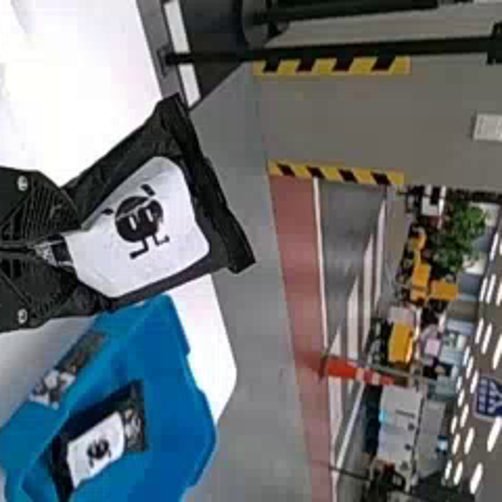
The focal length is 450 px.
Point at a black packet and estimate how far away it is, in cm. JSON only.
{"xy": [103, 434], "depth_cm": 47.2}
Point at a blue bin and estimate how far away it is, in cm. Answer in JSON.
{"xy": [143, 352], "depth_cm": 56.1}
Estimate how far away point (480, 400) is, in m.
4.019
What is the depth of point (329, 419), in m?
5.662
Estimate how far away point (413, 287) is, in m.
9.248
